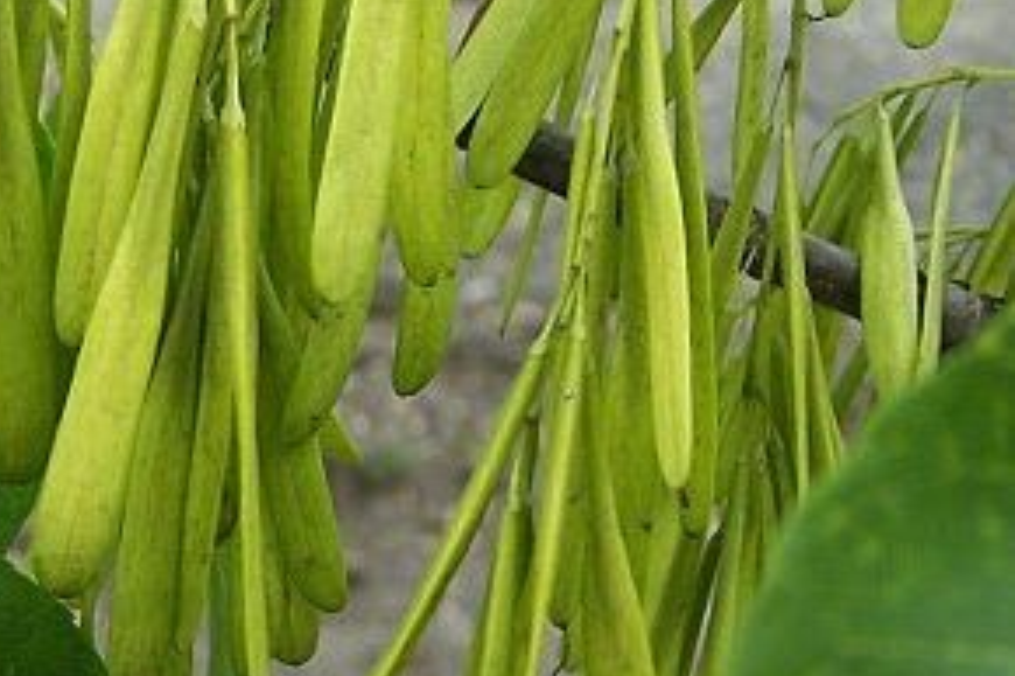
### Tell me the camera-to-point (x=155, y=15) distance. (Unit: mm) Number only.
340

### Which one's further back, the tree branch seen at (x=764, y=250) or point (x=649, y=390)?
tree branch seen at (x=764, y=250)

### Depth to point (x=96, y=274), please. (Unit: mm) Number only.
339

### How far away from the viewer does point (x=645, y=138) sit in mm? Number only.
335

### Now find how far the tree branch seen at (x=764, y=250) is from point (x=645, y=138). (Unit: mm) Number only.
61

